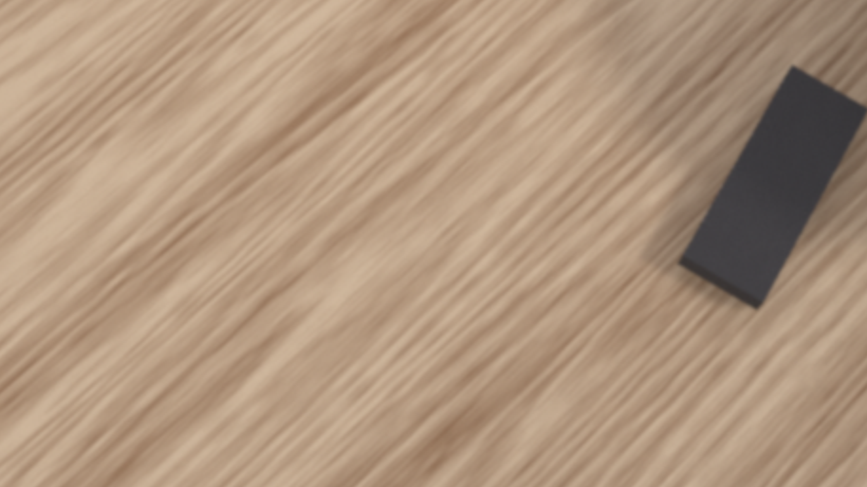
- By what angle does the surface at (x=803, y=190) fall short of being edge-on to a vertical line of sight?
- 90 deg
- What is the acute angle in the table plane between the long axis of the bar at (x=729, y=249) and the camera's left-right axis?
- 60 deg
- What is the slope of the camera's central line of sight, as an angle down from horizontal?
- 68 deg
